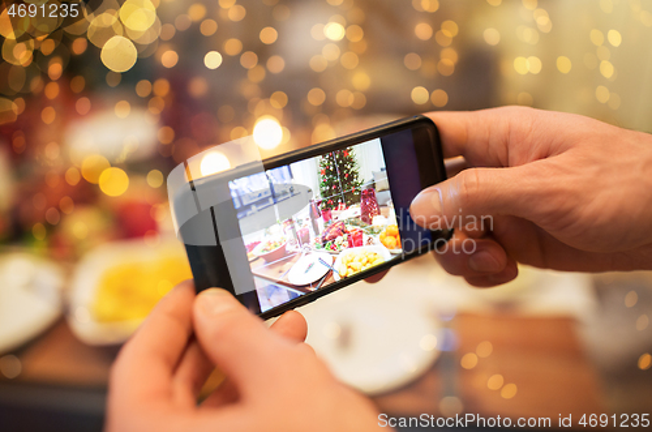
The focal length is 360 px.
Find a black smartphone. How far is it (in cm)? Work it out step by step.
Pixel: (312, 216)
Edge pixels: (189, 260), (442, 169)
Apparent span = √((442 - 189)² + (260 - 169)²) = 269 px
Physical span ≈ 13.2 cm
Depth = focal length × physical span / apparent span = 360 × 13.2 / 269 = 17.7 cm
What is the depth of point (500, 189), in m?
0.17
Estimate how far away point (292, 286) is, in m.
0.17
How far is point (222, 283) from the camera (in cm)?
15.8
